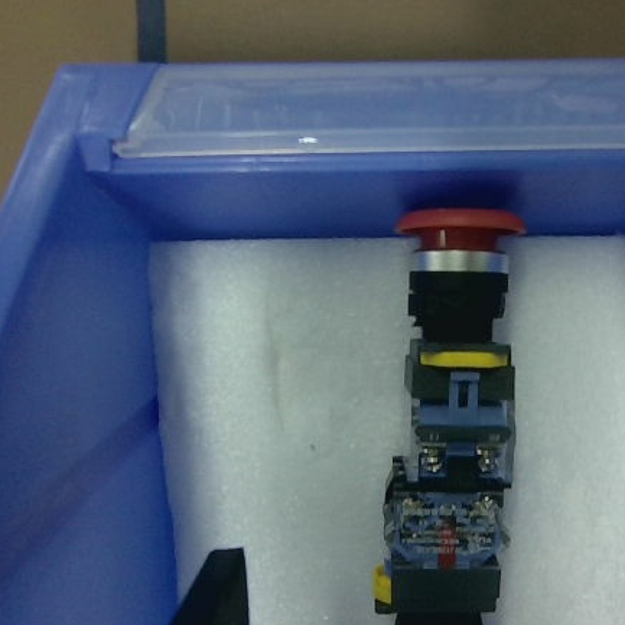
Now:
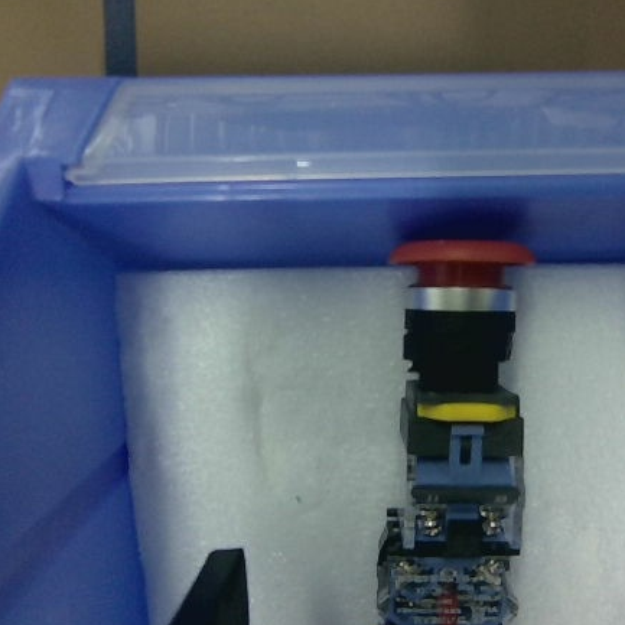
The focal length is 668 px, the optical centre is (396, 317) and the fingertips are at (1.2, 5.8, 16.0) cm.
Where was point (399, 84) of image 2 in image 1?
[404, 70]
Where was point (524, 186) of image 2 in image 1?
[516, 160]
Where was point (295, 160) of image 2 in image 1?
[314, 136]
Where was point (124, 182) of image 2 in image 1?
[164, 155]
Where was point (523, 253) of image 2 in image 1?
[515, 220]
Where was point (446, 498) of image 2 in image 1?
[446, 436]
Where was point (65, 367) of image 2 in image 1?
[107, 323]
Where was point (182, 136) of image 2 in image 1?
[214, 114]
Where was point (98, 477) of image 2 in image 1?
[131, 425]
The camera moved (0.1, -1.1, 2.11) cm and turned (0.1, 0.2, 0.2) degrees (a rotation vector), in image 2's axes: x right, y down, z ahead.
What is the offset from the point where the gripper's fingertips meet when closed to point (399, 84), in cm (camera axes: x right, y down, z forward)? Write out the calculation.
Match in image 1: (404, 70)
Lens distortion: small
With the camera's turn undone = (404, 70) rotated by (-0.1, -0.2, -0.2) degrees = (401, 71)
Disparity in y = 71 − 84 = -13 px
Pixels from centre = 71 − 317 = -246 px
Depth = (focal length × move down − pixels from centre × move ahead) / disparity = (668 × (-1.1) − (-246) × 2.11) / (-13) = (-734.8 − (-519.06)) / (-13) = -215.74 / (-13) = 16.6 cm
Right of the camera = (x − centre x) × depth / focal length = (399 − 396) × 16.6 / 668 = 0.1 cm
Down from the camera = (y − centre y) × depth / focal length = (84 − 317) × 16.6 / 668 = -5.8 cm
Offset = (right, down, depth) − fingertips = (0.1, -5.8, 16.6) − (1.2, 5.8, 16.0) = (-1.1, -11.6, 0.6) cm
Would the fingertips close on that exact spot? no
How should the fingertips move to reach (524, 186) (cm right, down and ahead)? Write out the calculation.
Match in image 1: (516, 160)
Lens distortion: small
With the camera's turn undone = (516, 160) rotated by (-0.1, -0.2, -0.2) degrees = (513, 161)
Disparity in y = 161 − 186 = -25 px
Pixels from centre = 161 − 317 = -156 px
Depth = (focal length × move down − pixels from centre × move ahead) / disparity = (668 × (-1.1) − (-156) × 2.11) / (-25) = (-734.8 − (-329.16)) / (-25) = -405.64 / (-25) = 16.2 cm
Right of the camera = (x − centre x) × depth / focal length = (524 − 396) × 16.2 / 668 = 3.1 cm
Down from the camera = (y − centre y) × depth / focal length = (186 − 317) × 16.2 / 668 = -3.2 cm
Offset = (right, down, depth) − fingertips = (3.1, -3.2, 16.2) − (1.2, 5.8, 16.0) = (1.9, -9.0, 0.2) cm
Would the fingertips close on that exact spot? no
